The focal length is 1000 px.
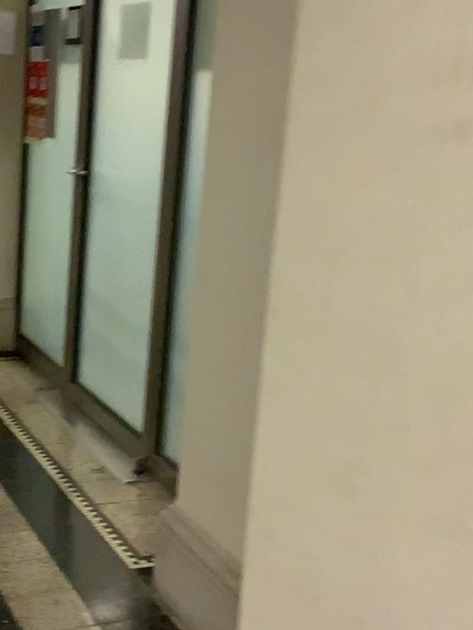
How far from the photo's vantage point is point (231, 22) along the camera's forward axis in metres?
2.48

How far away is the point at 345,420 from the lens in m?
1.48

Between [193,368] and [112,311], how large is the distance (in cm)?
109

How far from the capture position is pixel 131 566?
295 cm

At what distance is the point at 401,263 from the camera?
1.35 m

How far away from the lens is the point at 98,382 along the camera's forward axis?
173 inches

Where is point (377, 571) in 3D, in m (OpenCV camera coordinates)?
(0.19, 0.35, 1.42)

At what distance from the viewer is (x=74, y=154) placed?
4.55 meters

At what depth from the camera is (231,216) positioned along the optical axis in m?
2.55

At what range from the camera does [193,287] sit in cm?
342

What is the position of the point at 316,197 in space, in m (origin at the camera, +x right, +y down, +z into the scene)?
(0.12, -0.18, 1.54)

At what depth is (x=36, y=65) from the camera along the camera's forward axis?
16.0ft

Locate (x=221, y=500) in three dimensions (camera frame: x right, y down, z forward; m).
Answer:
(-0.04, 0.48, 2.65)
